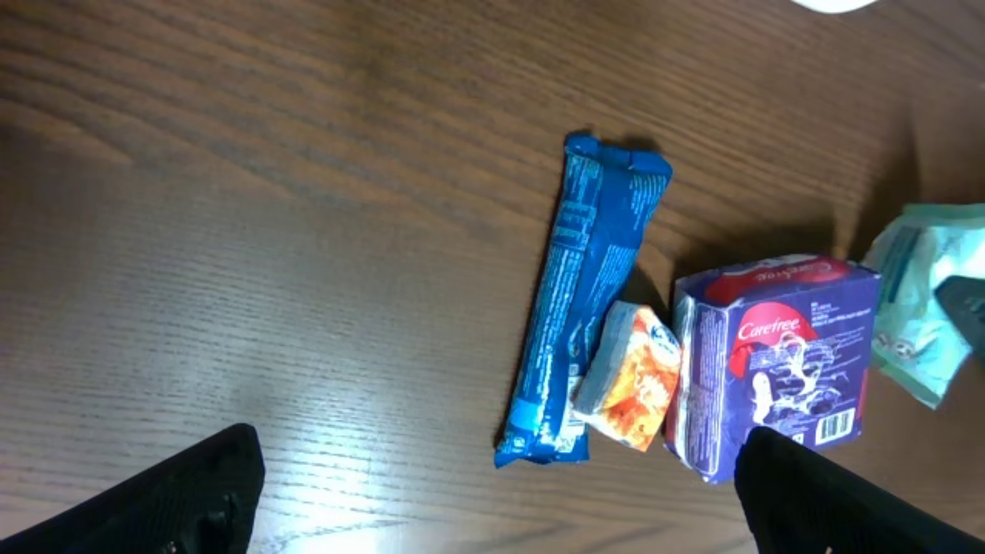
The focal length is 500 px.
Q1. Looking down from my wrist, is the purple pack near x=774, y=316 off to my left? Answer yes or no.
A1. No

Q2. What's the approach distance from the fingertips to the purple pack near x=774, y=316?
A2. Roughly 171mm

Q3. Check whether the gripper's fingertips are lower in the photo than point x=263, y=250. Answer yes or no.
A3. Yes

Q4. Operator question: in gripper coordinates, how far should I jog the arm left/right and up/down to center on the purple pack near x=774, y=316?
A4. 157mm to the right; 70mm down

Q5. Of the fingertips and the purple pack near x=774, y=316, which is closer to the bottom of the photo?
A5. The fingertips

